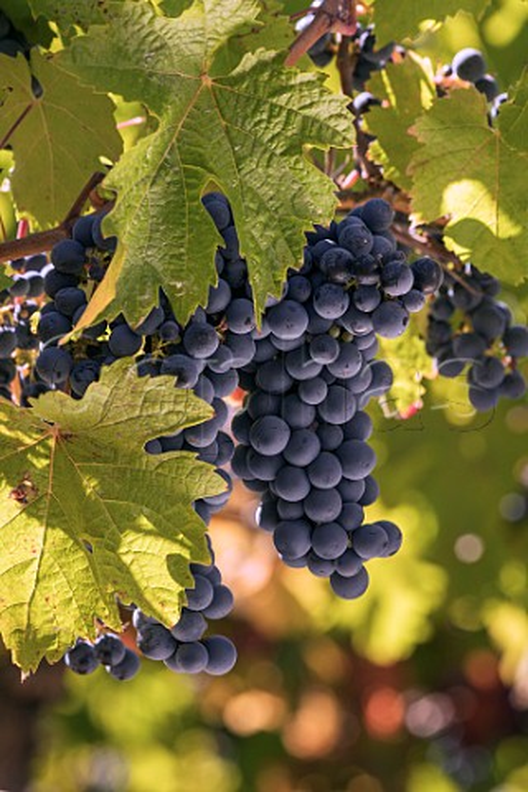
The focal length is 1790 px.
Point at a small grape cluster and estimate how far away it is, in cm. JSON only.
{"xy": [327, 396], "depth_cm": 64.8}
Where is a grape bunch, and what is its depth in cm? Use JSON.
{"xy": [152, 360], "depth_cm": 61.1}
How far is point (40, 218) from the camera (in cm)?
72.9
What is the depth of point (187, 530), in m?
0.61
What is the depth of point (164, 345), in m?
0.61
